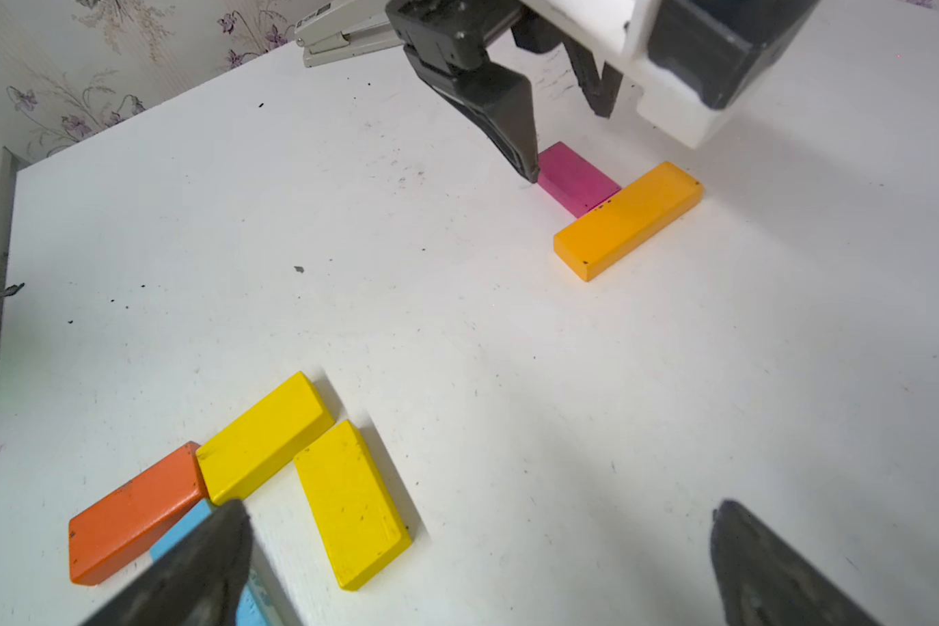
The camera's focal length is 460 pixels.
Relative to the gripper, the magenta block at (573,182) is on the right.
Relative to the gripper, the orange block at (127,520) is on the left.
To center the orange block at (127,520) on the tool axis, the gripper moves 16.2 centimeters left and 10.9 centimeters down.
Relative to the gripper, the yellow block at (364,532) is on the left.
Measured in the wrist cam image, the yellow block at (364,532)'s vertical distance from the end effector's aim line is 9.3 centimeters down.
